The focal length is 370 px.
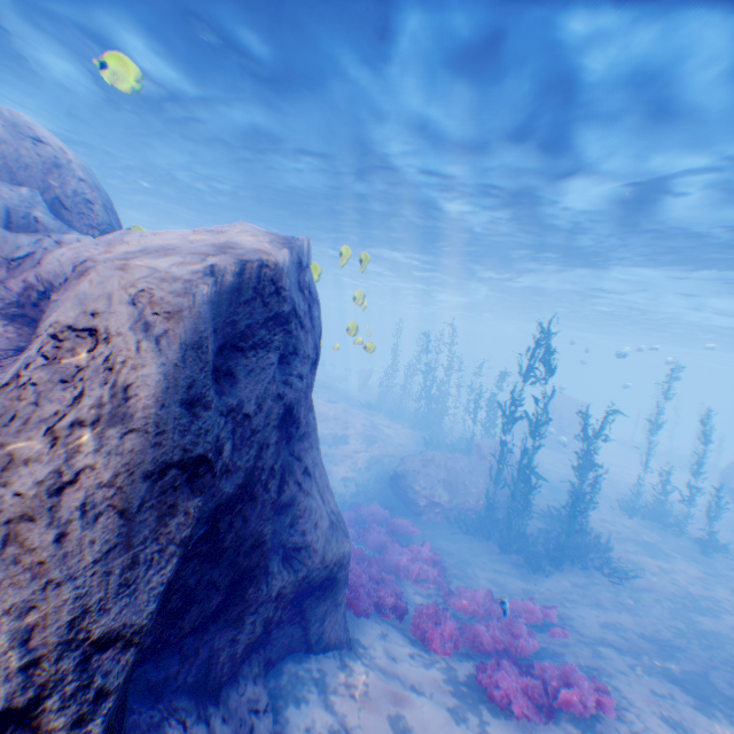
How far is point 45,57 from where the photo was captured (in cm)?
1230

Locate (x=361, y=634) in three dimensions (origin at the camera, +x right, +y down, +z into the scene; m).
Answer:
(-0.10, 5.05, 6.92)

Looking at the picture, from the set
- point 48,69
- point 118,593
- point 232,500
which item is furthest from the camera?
point 48,69

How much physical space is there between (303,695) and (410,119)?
565 inches

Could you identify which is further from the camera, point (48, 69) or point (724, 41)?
point (48, 69)

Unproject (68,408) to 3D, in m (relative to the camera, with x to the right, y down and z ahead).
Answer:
(-2.08, 0.29, 2.55)

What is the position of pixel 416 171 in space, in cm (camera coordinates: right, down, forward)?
(203, -798, 1497)

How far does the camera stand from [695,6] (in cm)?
675

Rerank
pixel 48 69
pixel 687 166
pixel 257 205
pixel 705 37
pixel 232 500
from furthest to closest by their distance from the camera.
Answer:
1. pixel 257 205
2. pixel 48 69
3. pixel 687 166
4. pixel 705 37
5. pixel 232 500

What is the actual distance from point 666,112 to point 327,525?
12753 mm

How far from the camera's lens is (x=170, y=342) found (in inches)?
112

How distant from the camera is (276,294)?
173 inches

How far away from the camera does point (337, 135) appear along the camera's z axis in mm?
13500

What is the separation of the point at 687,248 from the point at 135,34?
22832mm

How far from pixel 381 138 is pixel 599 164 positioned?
7355 millimetres

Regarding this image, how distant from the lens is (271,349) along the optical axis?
4.45 m

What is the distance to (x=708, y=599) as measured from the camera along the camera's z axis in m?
11.2

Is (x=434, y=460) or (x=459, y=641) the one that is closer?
(x=459, y=641)

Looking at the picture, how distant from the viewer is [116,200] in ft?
96.3

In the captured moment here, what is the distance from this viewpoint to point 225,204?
81.1 feet

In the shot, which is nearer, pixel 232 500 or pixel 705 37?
pixel 232 500

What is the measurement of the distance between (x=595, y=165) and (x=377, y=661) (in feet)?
49.5

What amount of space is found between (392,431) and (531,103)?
18.4 metres
